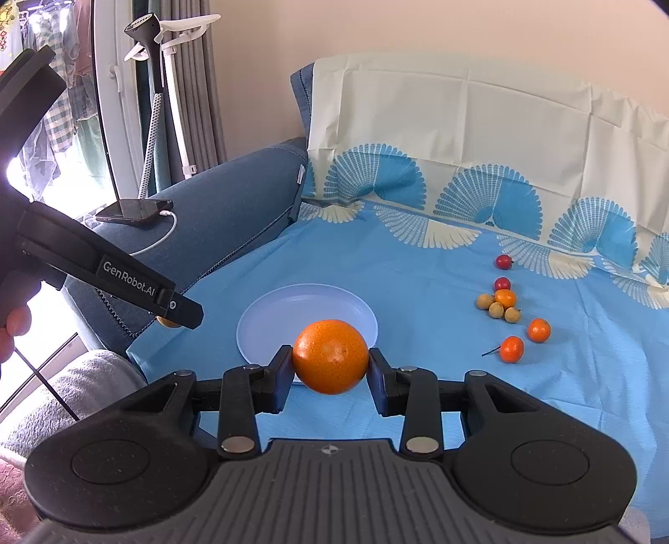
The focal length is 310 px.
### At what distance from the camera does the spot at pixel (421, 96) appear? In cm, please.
60.6cm.

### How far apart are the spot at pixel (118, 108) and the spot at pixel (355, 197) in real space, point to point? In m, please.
0.951m.

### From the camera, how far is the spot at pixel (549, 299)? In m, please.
0.466m.

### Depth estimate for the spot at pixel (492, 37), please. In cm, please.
53.1cm.

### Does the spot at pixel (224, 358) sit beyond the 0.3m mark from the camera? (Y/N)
Y.

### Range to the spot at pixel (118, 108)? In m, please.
0.821m.

